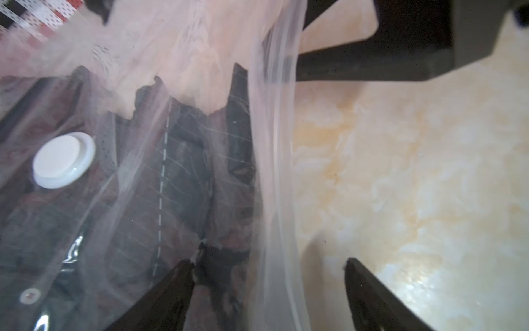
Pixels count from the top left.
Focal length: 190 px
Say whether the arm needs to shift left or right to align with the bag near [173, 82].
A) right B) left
B
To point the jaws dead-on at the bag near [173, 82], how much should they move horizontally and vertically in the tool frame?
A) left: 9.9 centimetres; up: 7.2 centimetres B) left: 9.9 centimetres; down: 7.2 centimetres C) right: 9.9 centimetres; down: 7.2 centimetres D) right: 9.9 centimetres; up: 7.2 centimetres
A
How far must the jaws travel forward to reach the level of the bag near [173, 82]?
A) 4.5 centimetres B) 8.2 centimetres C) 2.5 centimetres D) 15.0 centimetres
D
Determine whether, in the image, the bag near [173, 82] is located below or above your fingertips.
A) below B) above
B
